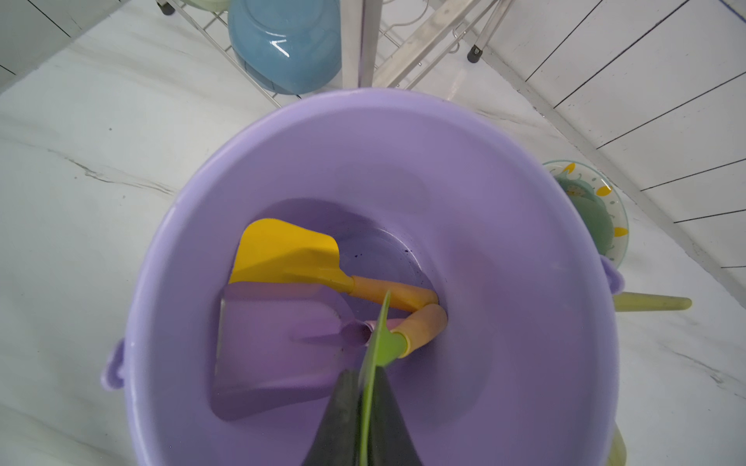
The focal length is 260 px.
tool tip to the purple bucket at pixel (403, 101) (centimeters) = 10
